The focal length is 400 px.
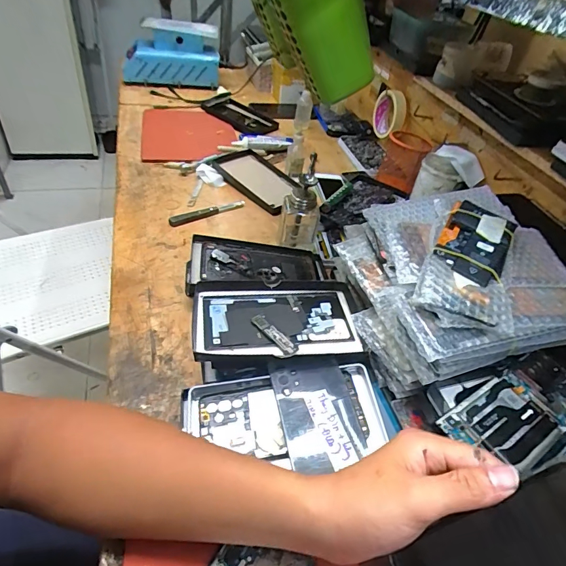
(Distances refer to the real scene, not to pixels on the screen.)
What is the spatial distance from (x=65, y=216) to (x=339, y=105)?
1187 millimetres

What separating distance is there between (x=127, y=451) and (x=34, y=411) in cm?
8.3

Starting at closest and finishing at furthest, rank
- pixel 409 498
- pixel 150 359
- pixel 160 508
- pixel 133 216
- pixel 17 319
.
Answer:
pixel 409 498 → pixel 160 508 → pixel 150 359 → pixel 133 216 → pixel 17 319

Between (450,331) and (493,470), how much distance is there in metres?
0.127

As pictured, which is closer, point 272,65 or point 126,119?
point 126,119

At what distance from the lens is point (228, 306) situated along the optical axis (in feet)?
1.478

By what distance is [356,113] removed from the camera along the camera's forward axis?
100.5 cm

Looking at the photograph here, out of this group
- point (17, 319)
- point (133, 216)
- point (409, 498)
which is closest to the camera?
point (409, 498)

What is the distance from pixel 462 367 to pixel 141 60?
936 millimetres

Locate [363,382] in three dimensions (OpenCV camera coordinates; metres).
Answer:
(0.084, 0.105, 0.419)

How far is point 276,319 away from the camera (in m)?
0.437

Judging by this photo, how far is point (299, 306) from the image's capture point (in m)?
0.464

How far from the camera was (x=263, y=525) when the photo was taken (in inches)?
10.54

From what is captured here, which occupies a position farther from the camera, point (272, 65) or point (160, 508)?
point (272, 65)

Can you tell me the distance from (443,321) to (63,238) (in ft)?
2.964

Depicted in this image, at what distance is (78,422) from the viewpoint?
1.012 feet

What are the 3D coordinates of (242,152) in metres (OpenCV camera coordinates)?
(-0.079, -0.254, 0.778)

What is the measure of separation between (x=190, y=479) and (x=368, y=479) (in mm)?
123

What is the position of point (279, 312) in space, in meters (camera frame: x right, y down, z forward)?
(-0.004, 0.033, 0.448)

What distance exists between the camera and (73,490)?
0.948 feet

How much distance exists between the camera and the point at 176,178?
70.6cm

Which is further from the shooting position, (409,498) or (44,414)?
(44,414)

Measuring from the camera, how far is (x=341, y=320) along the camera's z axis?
0.452 metres
